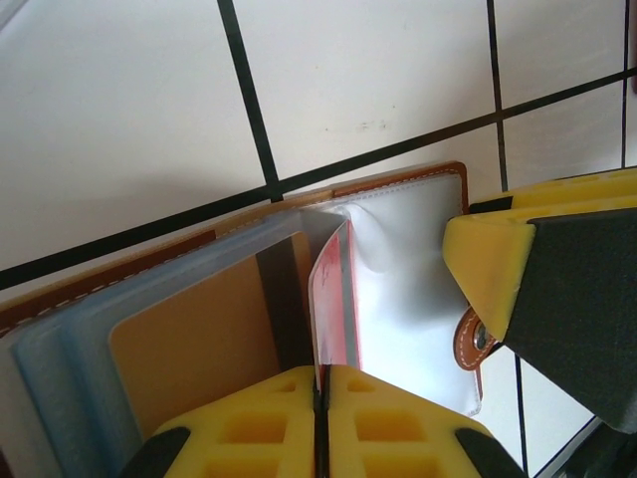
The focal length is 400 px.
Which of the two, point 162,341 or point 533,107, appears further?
point 533,107

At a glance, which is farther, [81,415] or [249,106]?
[249,106]

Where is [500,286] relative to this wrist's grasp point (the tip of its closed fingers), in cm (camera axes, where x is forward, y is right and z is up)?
(1.4, 4.9, 2.2)

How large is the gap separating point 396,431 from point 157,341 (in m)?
0.049

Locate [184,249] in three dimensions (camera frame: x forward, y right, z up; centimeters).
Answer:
(10.0, -3.4, -0.2)

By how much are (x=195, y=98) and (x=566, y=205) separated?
0.106 metres

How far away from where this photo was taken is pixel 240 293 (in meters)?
0.089

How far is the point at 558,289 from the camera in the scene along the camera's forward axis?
0.098m

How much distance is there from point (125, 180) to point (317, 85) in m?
0.058

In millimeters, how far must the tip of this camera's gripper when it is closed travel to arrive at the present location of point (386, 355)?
53

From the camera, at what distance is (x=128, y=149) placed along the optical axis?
91 mm

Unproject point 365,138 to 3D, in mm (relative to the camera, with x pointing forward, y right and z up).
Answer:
(124, 15, 32)

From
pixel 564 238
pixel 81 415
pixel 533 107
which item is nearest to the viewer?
pixel 81 415

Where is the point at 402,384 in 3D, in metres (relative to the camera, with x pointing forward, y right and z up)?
(0.147, 0.032, -0.054)

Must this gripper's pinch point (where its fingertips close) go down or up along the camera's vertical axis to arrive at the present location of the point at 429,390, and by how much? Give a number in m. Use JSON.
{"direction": "down", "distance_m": 0.025}

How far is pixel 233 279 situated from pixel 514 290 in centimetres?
7.3

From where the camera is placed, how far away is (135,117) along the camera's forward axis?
9.1 centimetres

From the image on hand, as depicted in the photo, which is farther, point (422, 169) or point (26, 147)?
point (422, 169)

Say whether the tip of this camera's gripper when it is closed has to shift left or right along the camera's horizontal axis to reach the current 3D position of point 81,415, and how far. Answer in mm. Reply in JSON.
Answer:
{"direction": "left", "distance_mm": 45}

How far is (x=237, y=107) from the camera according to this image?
0.102 m

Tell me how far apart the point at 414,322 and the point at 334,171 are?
0.210 feet

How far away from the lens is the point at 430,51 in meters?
0.131

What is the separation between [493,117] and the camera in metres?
0.152

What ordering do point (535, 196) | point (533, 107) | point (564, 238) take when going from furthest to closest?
point (533, 107) > point (535, 196) > point (564, 238)

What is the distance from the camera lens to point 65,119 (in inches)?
3.30

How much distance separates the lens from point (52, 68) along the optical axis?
0.266 ft

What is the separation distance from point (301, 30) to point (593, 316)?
0.344 ft
